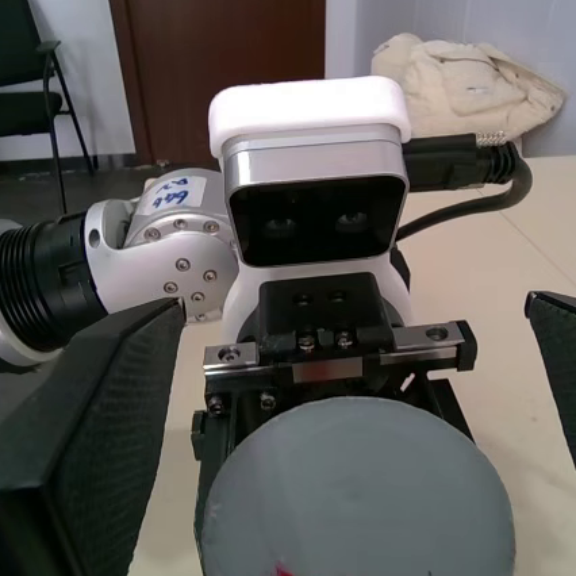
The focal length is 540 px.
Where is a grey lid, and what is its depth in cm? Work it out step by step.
Location: (349, 494)
Edges: (210, 494), (506, 494)
Size in the image = 506 - 210 = 296 px
Physical size: about 5.0 cm
Distance from the camera = focal length * physical size / size in the image = 540 * 5.0 / 296 = 9.1 cm
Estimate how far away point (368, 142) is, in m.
0.121
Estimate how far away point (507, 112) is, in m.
1.064
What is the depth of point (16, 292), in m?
0.214
